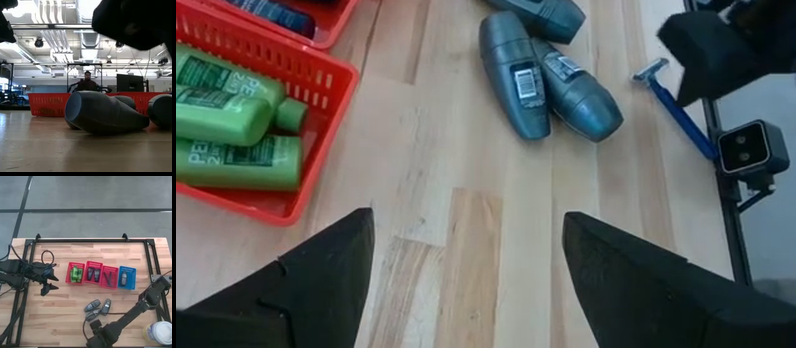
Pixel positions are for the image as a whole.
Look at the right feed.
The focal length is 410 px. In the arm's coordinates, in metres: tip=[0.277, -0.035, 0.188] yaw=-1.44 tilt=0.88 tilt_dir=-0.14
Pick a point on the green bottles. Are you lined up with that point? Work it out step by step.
Green bottles: pixel (198, 126)
Where the gripper would land if lowered straight down: (362, 314)
Error right in the image ≈ -0.112 m
Error up in the image ≈ 0.093 m
Image right, in the arm's axes = (cos(yaw), sin(yaw)) = (cos(-1.44), sin(-1.44)) = (0.130, -0.991)
Image up, in the arm's axes = (-sin(yaw), cos(yaw)) = (0.991, 0.130)
Move = error right × image right + error up × image up = -0.112 × (0.130, -0.991) + 0.093 × (0.991, 0.130) = (0.078, 0.123) m
Goal = tip + move = (0.277, -0.035) + (0.078, 0.123) = (0.355, 0.088) m
Distance to move = √(0.078² + 0.123²) = 0.146 m
Lined up (within 0.02 m)? 0.146 ≥ 0.02, so no
